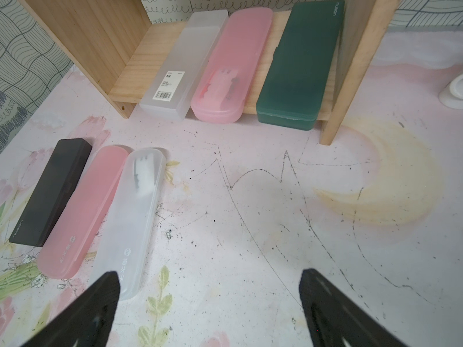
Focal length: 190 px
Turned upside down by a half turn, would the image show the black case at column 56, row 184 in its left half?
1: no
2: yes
1
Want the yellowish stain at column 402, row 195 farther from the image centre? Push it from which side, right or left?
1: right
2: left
2
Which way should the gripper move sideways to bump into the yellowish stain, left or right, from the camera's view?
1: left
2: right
2
